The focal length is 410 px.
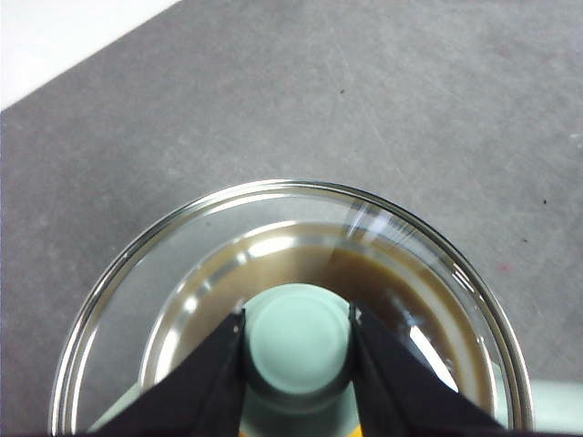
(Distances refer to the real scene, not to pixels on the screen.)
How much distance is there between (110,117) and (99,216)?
0.426ft

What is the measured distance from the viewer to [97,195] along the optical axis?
1.333ft

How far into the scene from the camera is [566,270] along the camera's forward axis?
14.17 inches

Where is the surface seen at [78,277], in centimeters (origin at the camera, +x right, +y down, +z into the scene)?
(-19.1, 5.1, 36.1)

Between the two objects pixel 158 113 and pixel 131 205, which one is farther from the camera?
pixel 158 113

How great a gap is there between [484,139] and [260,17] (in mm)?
331

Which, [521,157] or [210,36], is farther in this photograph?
[210,36]

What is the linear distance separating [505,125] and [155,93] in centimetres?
39.3

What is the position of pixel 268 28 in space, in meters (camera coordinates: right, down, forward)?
(-0.039, -0.250, 0.544)

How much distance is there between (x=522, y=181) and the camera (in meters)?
0.41

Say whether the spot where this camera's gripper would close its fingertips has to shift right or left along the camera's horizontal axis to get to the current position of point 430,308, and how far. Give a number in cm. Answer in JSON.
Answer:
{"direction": "right", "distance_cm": 5.1}

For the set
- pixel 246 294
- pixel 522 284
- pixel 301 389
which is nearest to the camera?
pixel 301 389

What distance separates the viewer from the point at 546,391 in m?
0.31

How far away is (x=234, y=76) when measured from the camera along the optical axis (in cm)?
49.5

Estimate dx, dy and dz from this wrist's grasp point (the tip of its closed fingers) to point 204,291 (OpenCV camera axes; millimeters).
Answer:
(-38, -1, 40)

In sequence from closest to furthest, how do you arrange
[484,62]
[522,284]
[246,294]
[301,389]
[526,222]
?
[301,389] → [246,294] → [522,284] → [526,222] → [484,62]

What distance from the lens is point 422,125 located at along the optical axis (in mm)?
452

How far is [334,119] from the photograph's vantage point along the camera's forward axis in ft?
1.50

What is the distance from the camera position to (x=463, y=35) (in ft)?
1.75

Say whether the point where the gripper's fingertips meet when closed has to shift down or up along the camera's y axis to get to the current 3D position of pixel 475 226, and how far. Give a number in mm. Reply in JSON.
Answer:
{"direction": "up", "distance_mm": 23}

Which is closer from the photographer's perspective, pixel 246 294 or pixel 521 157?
pixel 246 294

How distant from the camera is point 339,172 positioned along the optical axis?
1.375 feet

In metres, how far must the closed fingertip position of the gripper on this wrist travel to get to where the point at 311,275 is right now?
0.05

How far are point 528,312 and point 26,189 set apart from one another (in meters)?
0.48

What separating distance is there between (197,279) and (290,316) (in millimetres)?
65

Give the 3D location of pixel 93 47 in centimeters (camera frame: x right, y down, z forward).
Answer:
(-25.9, -21.6, 52.4)

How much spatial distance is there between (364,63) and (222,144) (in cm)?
20.7
